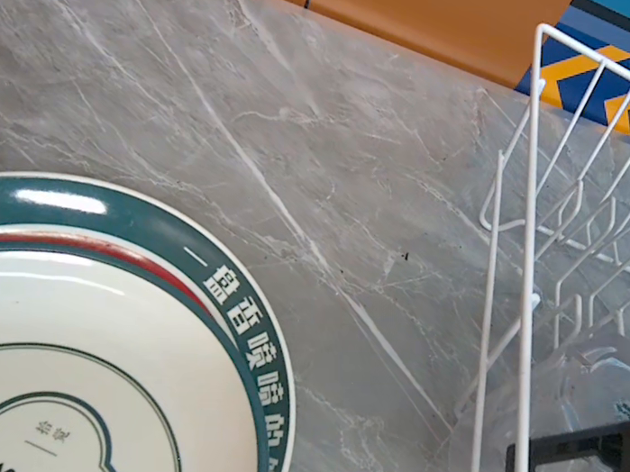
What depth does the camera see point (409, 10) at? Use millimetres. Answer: The depth is 531 millimetres.
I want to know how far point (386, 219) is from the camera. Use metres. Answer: That's 0.406 metres.
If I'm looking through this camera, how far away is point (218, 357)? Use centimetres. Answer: Point (218, 357) sits about 27.6 centimetres away.
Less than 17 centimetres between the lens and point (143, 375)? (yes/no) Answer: No.
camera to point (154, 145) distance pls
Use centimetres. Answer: The camera is 38.7 centimetres from point (154, 145).
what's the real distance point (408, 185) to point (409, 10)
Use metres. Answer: approx 0.176 metres
